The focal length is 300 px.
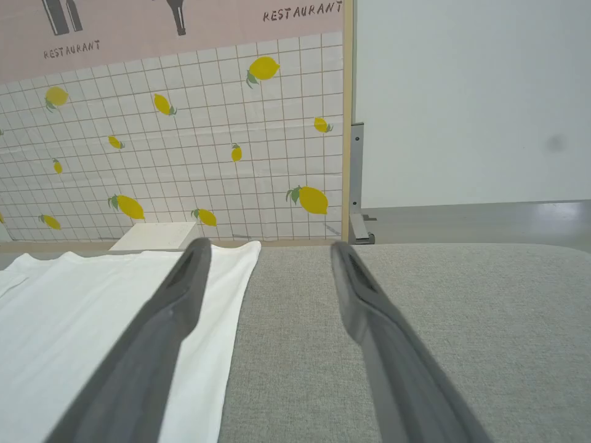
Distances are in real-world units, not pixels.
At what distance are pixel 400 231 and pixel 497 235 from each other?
0.944ft

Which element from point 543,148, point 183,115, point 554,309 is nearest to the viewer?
point 554,309

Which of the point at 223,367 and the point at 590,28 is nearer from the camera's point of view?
the point at 223,367

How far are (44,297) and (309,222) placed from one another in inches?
27.60

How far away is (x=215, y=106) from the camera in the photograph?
77.6 centimetres

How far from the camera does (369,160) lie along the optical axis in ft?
3.359

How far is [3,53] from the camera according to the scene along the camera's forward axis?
72.2cm

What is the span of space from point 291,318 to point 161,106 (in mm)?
735

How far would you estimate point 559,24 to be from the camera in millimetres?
819

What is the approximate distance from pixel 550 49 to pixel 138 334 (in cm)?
116.3

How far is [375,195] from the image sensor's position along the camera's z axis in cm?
108.5

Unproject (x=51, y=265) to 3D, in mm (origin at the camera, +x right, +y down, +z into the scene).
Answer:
(-346, 63, 389)

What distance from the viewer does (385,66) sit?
2.902 feet

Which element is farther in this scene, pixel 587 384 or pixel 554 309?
pixel 554 309

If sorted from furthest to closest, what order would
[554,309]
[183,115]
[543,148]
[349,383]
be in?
[543,148]
[183,115]
[554,309]
[349,383]

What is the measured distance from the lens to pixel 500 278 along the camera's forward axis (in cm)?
32.4

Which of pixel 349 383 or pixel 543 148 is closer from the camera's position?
pixel 349 383

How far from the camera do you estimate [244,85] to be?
29.41 inches

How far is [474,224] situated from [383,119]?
1.596ft

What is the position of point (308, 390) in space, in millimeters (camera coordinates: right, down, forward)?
(9, 121, 218)

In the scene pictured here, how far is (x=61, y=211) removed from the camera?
97.6 cm

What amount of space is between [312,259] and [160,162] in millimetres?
685

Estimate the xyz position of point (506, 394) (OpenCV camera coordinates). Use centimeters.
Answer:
(14.5, 11.9, 22.0)
